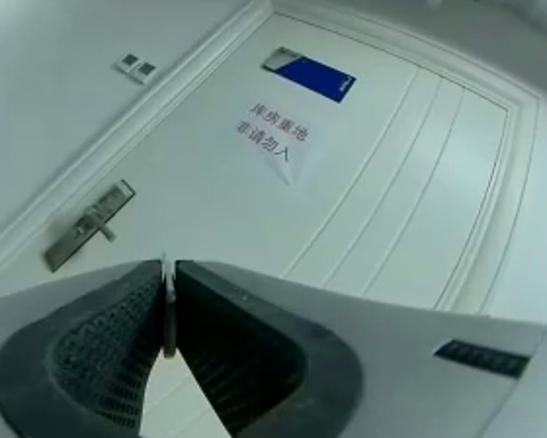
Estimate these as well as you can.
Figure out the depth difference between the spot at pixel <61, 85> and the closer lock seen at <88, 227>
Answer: Depth-wise, the spot at pixel <61, 85> exceeds the lock seen at <88, 227> by 0.170 m.
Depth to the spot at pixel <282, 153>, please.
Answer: The estimated depth of the spot at pixel <282, 153> from the camera is 0.825 m.
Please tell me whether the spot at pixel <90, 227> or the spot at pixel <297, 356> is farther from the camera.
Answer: For the spot at pixel <90, 227> versus the spot at pixel <297, 356>, the deeper object is the spot at pixel <90, 227>.
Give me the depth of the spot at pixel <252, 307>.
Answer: The distance between the lens and the spot at pixel <252, 307> is 0.080 m.
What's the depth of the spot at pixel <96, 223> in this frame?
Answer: The spot at pixel <96, 223> has a depth from the camera of 0.753 m.
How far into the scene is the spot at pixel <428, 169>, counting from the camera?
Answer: The range from the camera to the spot at pixel <428, 169> is 0.814 m.
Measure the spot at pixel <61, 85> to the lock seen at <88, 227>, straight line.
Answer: The spot at pixel <61, 85> and the lock seen at <88, 227> are 0.700 m apart.
